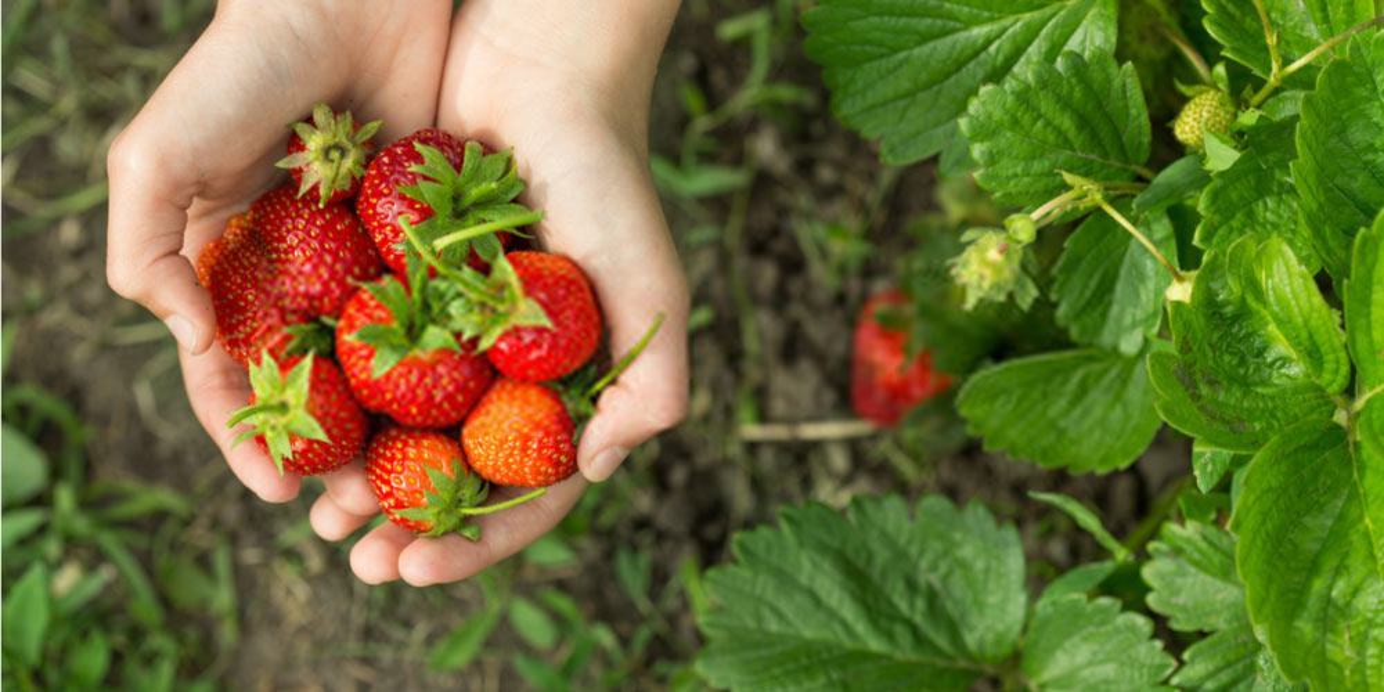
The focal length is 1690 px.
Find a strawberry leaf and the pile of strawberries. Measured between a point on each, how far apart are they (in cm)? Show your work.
Strawberry leaf: at (1064, 408), depth ~ 47.9 cm
Pile of strawberries: at (404, 324), depth ~ 45.1 cm
Difference across the image ~ 18.4 cm
Depth difference = 47.9 - 45.1 = 2.8 cm
Distance = sqrt(difference across the image**2 + depth difference**2) = sqrt(18.4**2 + 2.8**2) = 18.6 cm
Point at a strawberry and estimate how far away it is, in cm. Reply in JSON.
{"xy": [536, 425], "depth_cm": 45.7}
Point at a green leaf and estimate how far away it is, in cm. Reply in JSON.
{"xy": [1229, 366], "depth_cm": 39.2}
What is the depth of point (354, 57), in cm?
49.8
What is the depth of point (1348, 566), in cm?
38.2
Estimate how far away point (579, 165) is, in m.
0.478
